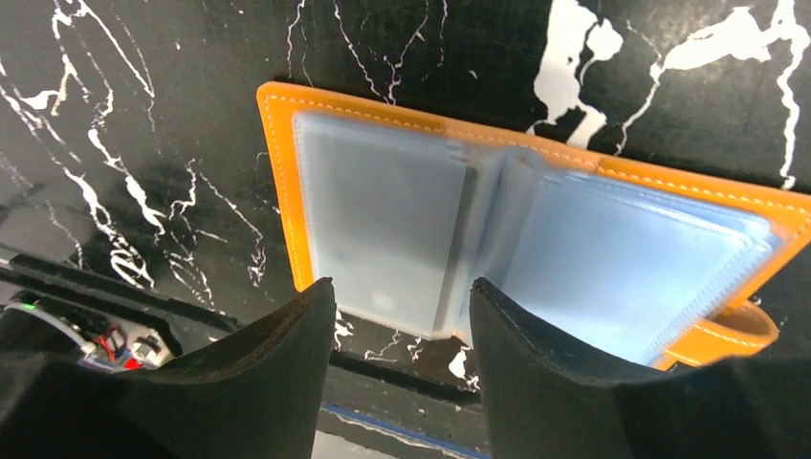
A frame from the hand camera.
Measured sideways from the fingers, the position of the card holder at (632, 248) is 2.5 inches to the right.
